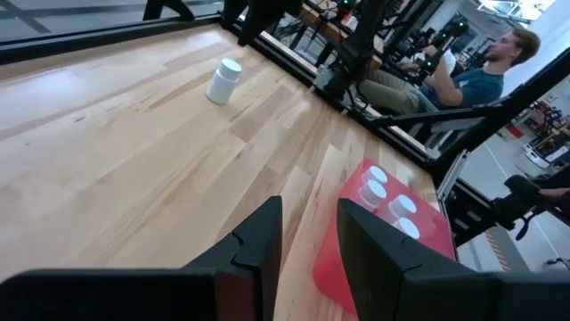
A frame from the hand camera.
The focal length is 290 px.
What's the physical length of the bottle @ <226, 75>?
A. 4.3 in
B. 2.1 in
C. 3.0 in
C.
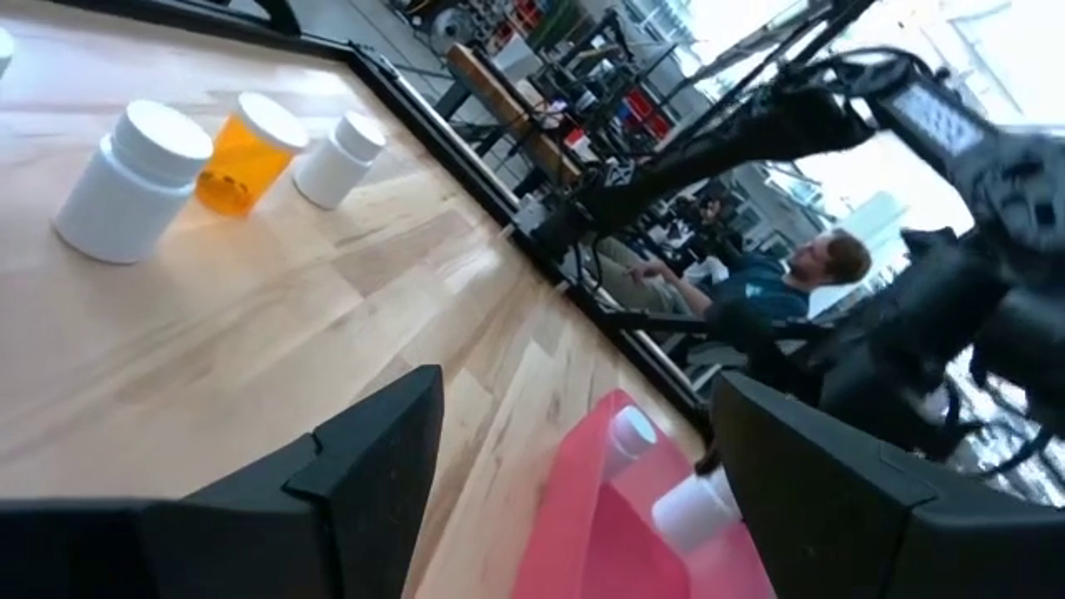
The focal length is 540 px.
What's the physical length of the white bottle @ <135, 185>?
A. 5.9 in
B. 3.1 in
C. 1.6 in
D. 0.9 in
B.
